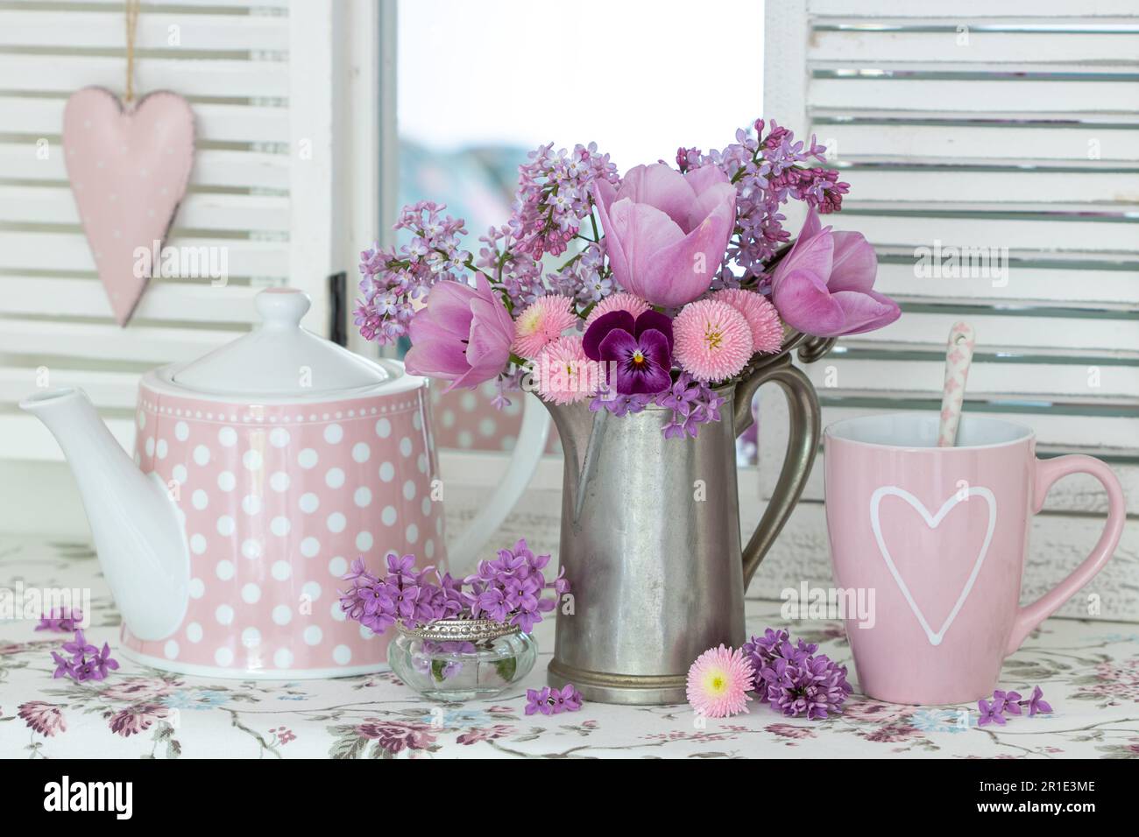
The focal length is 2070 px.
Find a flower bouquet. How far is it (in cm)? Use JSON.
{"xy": [644, 371], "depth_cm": 75.8}
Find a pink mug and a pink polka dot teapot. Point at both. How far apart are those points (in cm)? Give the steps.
Pink mug: at (944, 548), depth ≈ 77.2 cm
Pink polka dot teapot: at (266, 498), depth ≈ 81.9 cm
Gap across the image ≈ 26.0 cm
Depth gap = 81.9 - 77.2 = 4.7 cm
Total distance = √(gap across the image² + depth gap²) = √(26.0² + 4.7²) = 26.4 cm
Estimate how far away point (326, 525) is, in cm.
82.3
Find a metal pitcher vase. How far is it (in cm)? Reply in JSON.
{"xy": [663, 538], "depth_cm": 78.9}
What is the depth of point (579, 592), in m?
0.801
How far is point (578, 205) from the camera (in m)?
0.781
